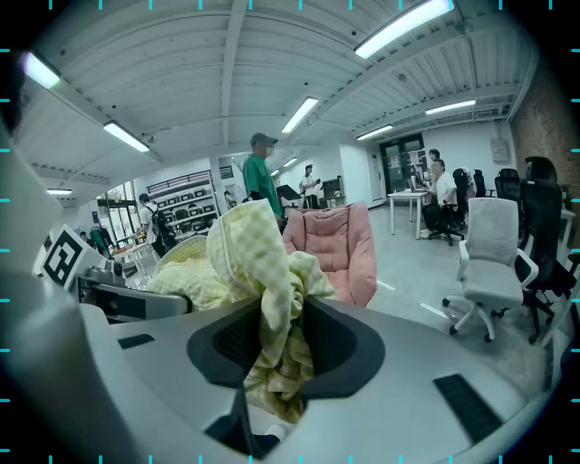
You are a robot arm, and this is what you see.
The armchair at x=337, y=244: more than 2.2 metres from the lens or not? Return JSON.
{"answer": false}
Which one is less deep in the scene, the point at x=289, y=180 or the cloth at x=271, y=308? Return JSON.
{"answer": "cloth at x=271, y=308"}
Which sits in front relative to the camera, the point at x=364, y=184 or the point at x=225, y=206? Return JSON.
{"answer": "point at x=225, y=206"}
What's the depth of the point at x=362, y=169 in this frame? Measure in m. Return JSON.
{"answer_m": 4.27}
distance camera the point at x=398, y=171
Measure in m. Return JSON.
{"answer_m": 4.22}
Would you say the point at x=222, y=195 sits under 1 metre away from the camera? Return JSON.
{"answer": false}
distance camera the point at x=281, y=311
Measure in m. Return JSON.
{"answer_m": 0.09}
